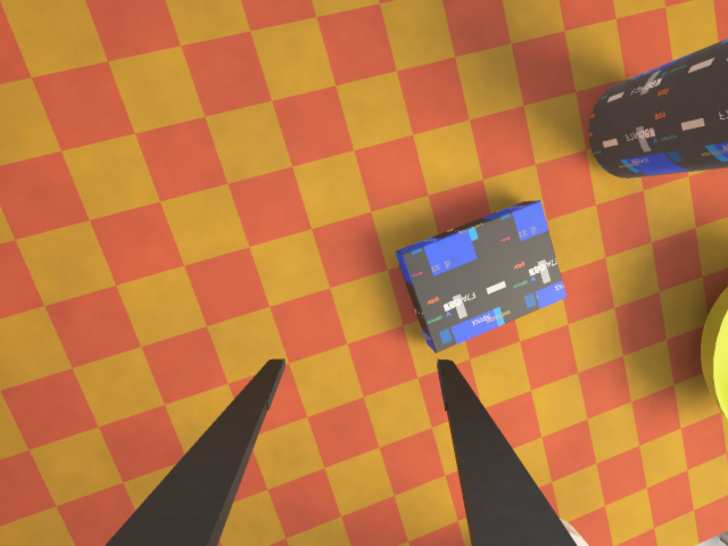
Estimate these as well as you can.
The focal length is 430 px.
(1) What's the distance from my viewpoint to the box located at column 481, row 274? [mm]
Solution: approximately 271 millimetres
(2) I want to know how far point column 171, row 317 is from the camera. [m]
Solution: approximately 0.268 metres
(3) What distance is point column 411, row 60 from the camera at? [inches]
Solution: approximately 10.5 inches
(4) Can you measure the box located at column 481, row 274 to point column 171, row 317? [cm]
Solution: approximately 19.5 centimetres
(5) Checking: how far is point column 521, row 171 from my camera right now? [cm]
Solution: approximately 28.7 centimetres
